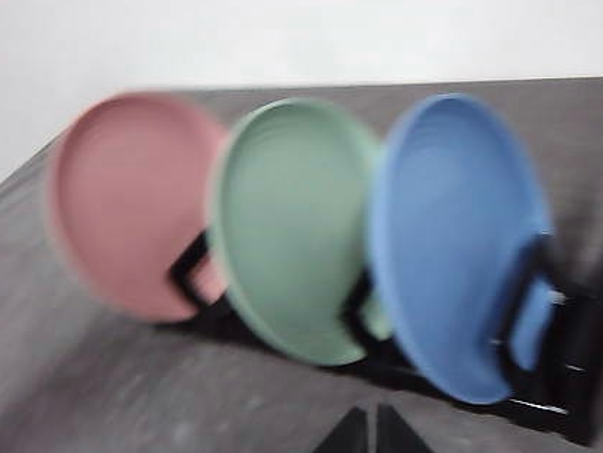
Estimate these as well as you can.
Fingertips to the rack at pixel x=574, y=346, what's the distance (centimeters)? Just the number.
28.7
